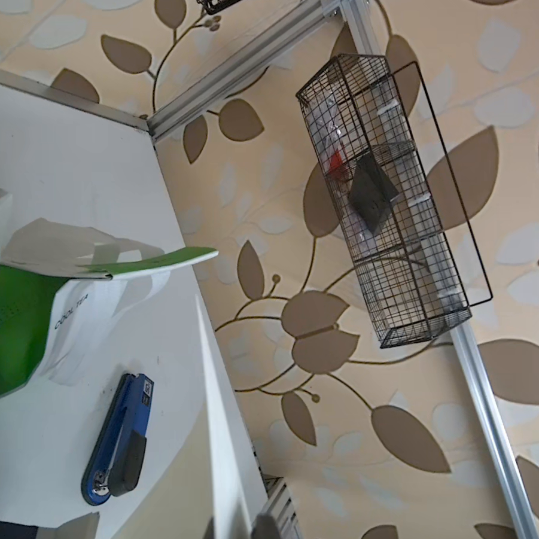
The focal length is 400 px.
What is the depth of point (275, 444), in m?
0.837
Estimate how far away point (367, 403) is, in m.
0.740
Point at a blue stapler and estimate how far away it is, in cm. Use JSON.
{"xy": [111, 476], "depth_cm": 45.4}
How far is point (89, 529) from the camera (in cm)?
19.5
